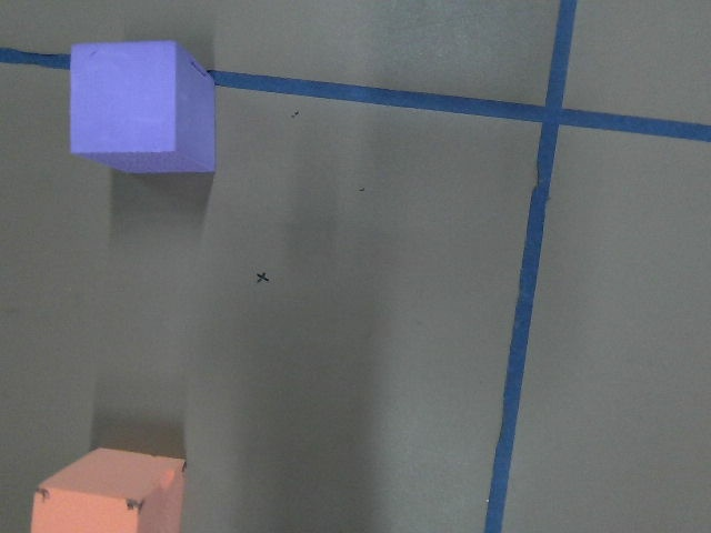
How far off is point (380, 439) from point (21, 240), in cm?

About 27.0 cm.

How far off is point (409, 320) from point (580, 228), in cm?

About 11.9 cm.

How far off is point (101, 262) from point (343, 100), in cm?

About 19.0 cm.

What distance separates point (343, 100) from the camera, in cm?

About 32.6 cm.

